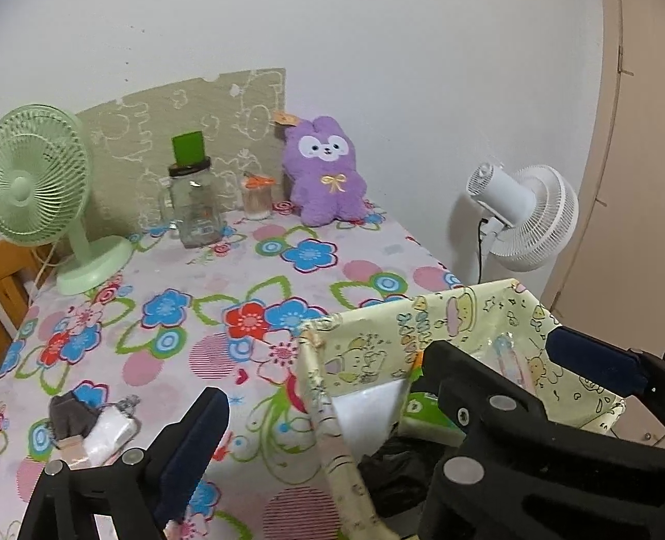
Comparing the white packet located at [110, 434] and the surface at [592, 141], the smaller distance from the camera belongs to the white packet located at [110, 434].
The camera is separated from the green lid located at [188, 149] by 43 cm.
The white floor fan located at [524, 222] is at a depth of 64 cm.
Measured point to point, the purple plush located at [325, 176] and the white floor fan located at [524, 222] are 47 cm apart.
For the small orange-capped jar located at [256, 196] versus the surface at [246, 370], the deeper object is the small orange-capped jar located at [256, 196].
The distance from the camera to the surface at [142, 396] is 26 cm.
